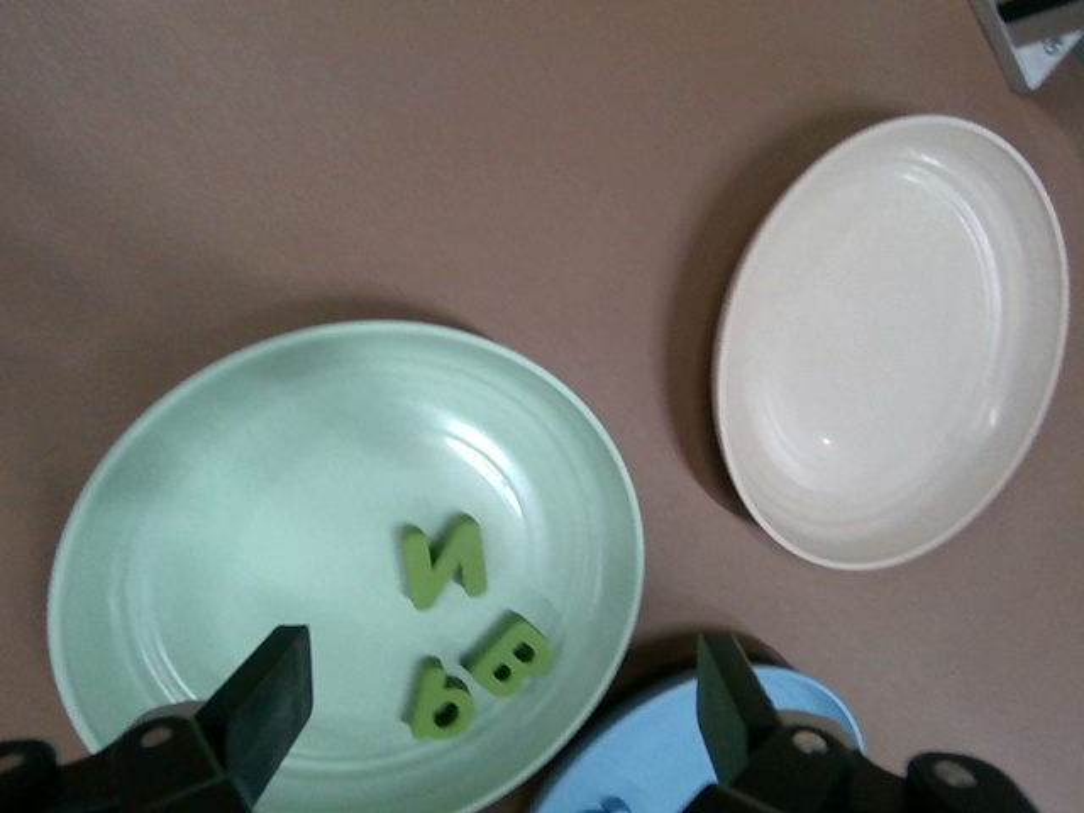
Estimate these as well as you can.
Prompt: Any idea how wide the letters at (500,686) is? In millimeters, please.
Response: Maybe 30mm.

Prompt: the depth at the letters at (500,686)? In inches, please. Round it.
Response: 10in.

